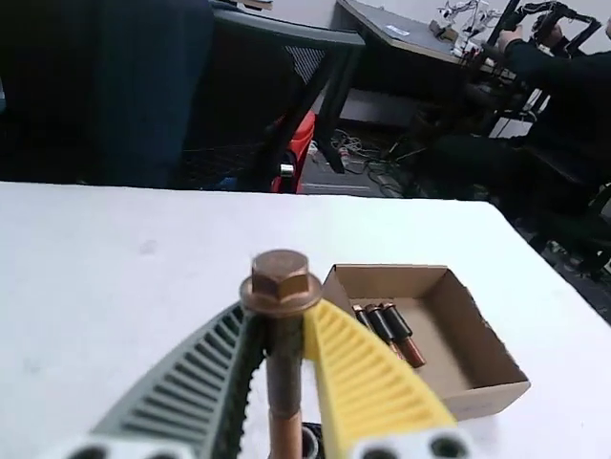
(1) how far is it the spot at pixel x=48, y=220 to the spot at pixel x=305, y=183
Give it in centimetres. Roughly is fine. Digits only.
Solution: 109
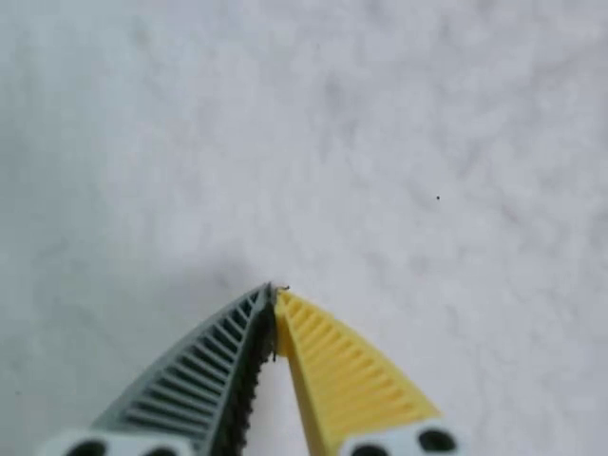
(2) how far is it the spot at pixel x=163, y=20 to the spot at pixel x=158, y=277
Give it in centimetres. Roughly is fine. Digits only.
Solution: 8
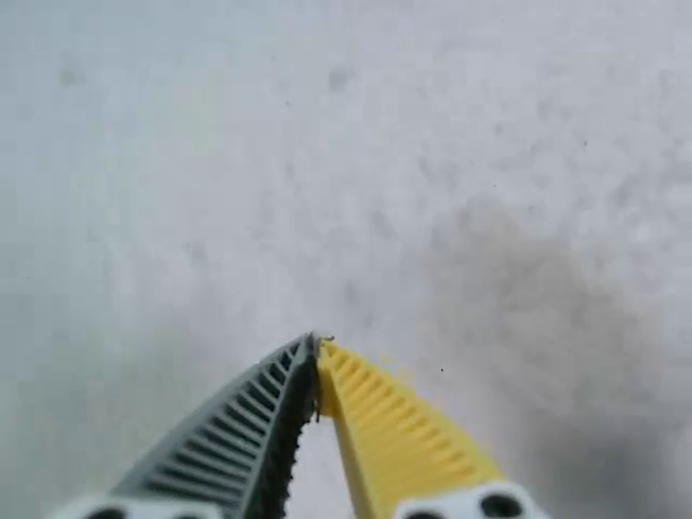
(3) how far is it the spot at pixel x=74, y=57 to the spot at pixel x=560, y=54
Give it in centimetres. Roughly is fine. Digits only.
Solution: 23
